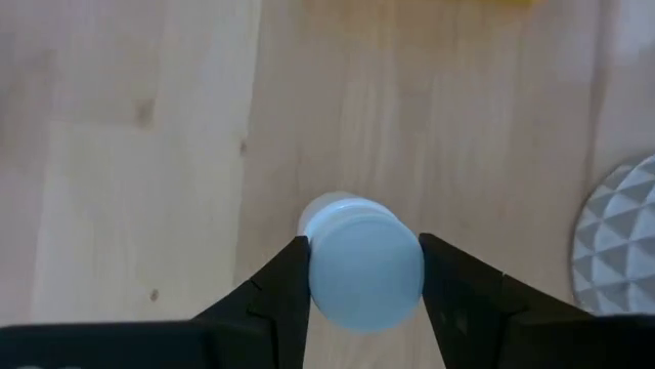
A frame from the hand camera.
Query: What is the distance between the camera and the white pill bottle seen at <364, 269>?
Options: 0.098 metres | 0.047 metres | 0.425 metres | 0.205 metres
Result: 0.098 metres
Query: Estimate the distance between the camera and point <236, 230>.
Options: 0.170 metres | 0.362 metres | 0.768 metres
Result: 0.170 metres
Query: What's the depth to point <425, 39>?
Options: 0.115 metres | 0.181 metres
Result: 0.181 metres
Query: Please determine how far apart the white pill bottle seen at <364, 269> and point <236, 230> are.
Options: 0.019 metres | 0.042 metres | 0.093 metres
Result: 0.093 metres
Query: What's the range from the camera to point <598, 88>?
Options: 0.689 metres | 0.192 metres | 0.363 metres | 1.305 metres
Result: 0.192 metres
Query: Looking at this photo, what's the depth of point <67, 149>?
Options: 0.162 metres | 0.079 metres | 0.019 metres | 0.039 metres
Result: 0.162 metres
